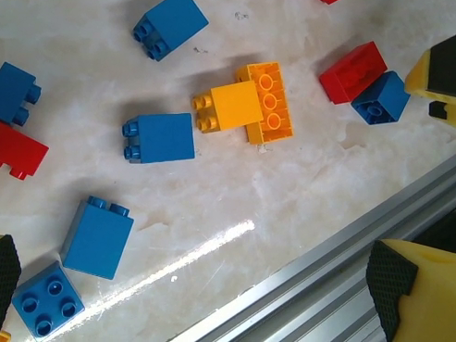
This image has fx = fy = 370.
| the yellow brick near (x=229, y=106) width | 3.0 centimetres |
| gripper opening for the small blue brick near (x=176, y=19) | 3.1 centimetres |
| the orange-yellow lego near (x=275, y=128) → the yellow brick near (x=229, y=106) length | 4.9 centimetres |
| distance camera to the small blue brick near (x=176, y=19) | 25.7 centimetres |
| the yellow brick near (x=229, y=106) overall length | 4.7 centimetres |
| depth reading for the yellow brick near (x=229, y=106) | 26.7 centimetres |
